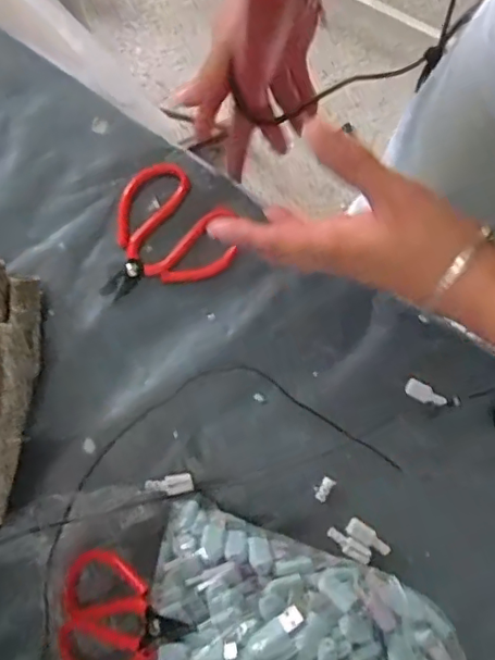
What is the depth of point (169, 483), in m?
0.433
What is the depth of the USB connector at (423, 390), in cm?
46.5
